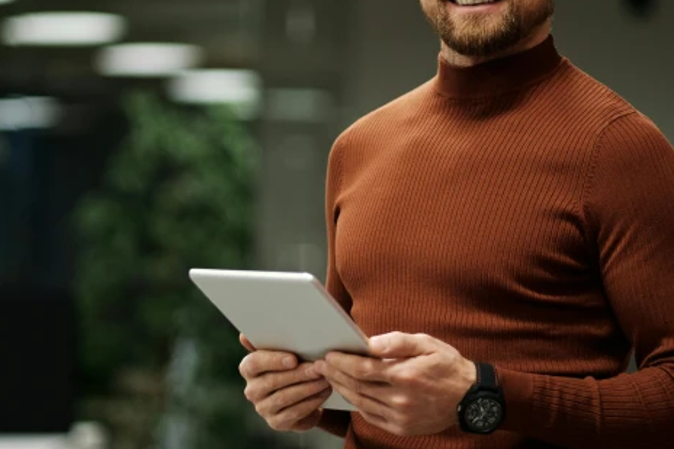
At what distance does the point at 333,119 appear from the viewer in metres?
8.51

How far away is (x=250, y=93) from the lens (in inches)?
325

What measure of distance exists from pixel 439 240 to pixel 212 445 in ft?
19.3

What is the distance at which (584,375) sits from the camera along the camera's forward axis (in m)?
1.63

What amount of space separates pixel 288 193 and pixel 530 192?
614cm

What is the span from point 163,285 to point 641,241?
21.1 ft

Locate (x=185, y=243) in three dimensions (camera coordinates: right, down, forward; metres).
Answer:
(-0.76, 0.09, 7.72)

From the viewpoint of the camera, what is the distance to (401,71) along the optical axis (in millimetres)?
10023

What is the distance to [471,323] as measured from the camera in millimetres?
1639

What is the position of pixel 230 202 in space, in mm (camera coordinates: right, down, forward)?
(-538, -110, 7714)

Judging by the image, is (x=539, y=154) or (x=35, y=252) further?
(x=35, y=252)

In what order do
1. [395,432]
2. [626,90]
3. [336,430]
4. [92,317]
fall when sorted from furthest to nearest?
1. [626,90]
2. [92,317]
3. [336,430]
4. [395,432]

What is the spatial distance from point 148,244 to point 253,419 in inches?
42.3

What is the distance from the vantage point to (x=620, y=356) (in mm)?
1680

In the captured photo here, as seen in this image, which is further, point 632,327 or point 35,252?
point 35,252

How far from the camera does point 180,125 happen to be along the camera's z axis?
795cm

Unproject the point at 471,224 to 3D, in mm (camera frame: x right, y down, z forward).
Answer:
(146, 0, 1661)

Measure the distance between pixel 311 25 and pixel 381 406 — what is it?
693 cm

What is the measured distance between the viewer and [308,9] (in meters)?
8.34

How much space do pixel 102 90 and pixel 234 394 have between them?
2011 millimetres

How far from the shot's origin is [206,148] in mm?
7797

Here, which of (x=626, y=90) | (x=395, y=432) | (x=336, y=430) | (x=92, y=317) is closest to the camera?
(x=395, y=432)

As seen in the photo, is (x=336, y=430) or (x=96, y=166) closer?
(x=336, y=430)
